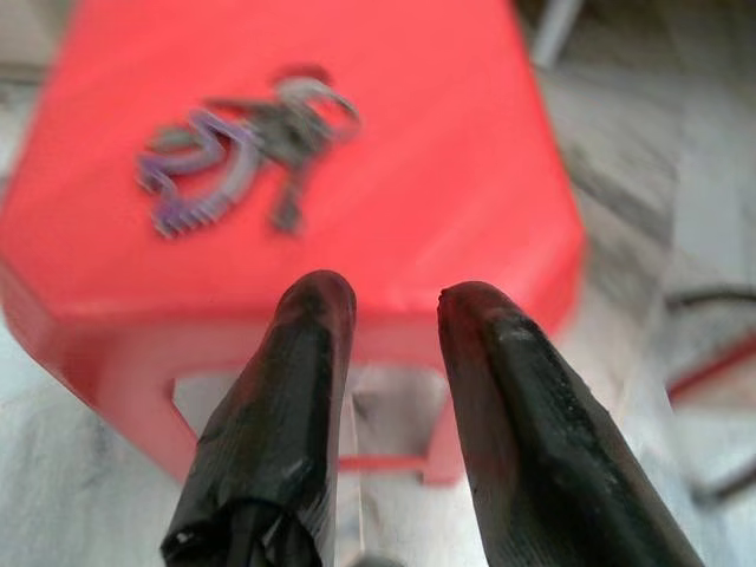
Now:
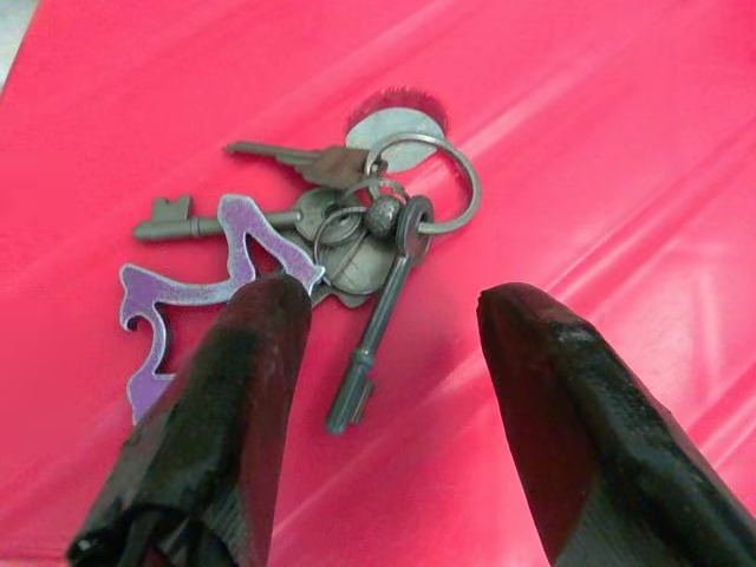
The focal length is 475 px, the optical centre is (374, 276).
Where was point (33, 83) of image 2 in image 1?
[89, 61]
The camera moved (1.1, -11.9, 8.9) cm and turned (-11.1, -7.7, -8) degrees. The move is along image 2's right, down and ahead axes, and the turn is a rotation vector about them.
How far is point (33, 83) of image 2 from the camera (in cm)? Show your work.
Same point in image 1: (89, 61)
Lens distortion: small
Corrected for the turn = (89, 61) rotated by (11.1, 7.7, 8) degrees = (182, -79)
Shift in y = -79 - 83 = -162 px
Pixels from centre = -79 - 276 = -355 px
Depth = (focal length · move down - pixels from centre · move ahead) / shift = (475 · (-11.9) - (-355) · 8.9) / (-162) = (-5652.5 - (-3159.5)) / (-162) = -2493 / (-162) = 15.4 cm
